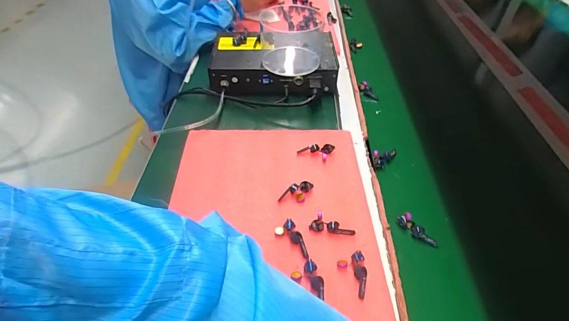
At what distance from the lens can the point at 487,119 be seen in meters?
1.238

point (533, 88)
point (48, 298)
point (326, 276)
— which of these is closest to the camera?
point (48, 298)

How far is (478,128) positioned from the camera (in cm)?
125.1

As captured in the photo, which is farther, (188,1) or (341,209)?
(188,1)

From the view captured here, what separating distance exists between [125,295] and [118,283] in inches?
0.41

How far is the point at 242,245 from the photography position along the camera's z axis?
326 millimetres

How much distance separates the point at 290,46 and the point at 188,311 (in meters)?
0.532

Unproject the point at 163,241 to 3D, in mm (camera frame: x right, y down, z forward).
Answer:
(-89, 59, 247)

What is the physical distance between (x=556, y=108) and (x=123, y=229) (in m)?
0.756

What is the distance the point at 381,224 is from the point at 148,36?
60.3 cm

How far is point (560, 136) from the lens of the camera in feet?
2.026

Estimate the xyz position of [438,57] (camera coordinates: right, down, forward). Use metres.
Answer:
(0.587, -0.394, 1.287)

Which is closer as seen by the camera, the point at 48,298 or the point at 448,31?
the point at 48,298

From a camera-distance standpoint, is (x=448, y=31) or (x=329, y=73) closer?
(x=329, y=73)

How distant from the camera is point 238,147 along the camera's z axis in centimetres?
52.8

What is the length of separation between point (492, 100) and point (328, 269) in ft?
3.773

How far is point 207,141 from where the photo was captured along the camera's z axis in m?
0.542

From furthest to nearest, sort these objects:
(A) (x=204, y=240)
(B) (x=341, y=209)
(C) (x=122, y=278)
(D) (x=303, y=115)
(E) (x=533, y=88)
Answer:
(E) (x=533, y=88) > (D) (x=303, y=115) > (B) (x=341, y=209) > (A) (x=204, y=240) > (C) (x=122, y=278)

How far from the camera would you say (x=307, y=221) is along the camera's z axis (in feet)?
1.382

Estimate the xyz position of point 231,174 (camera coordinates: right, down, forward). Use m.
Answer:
(-0.077, 0.020, 0.486)

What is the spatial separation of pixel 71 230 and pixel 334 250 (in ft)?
0.886

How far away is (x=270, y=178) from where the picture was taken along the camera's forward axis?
1.562ft

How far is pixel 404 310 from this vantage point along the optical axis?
1.179 ft
